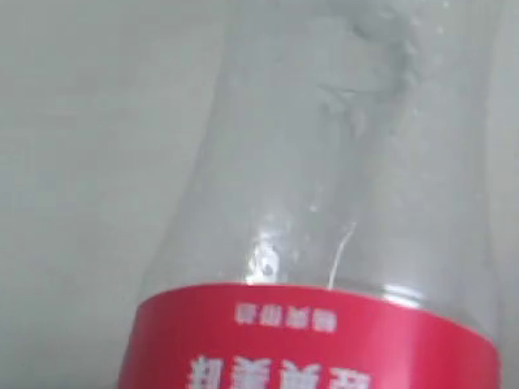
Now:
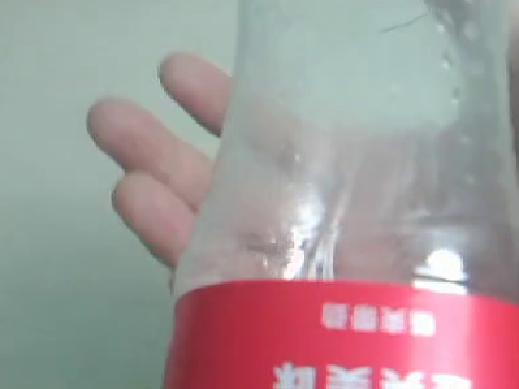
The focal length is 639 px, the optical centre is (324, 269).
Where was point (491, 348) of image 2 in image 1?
moved
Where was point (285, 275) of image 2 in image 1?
moved
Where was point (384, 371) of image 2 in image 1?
moved
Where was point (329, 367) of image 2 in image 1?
moved
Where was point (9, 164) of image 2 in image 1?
[106, 259]
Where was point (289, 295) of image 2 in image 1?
moved
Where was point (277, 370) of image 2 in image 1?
moved
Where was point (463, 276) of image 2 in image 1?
moved
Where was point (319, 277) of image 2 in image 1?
moved
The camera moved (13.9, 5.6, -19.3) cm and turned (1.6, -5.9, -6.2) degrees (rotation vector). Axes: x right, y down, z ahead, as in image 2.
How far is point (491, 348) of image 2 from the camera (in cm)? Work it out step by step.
Match in image 1: it moved, so can't triangulate
Depth by eye: about 8.2 cm
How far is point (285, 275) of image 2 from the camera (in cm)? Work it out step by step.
Match in image 1: it moved, so can't triangulate
Depth by eye: about 8.4 cm
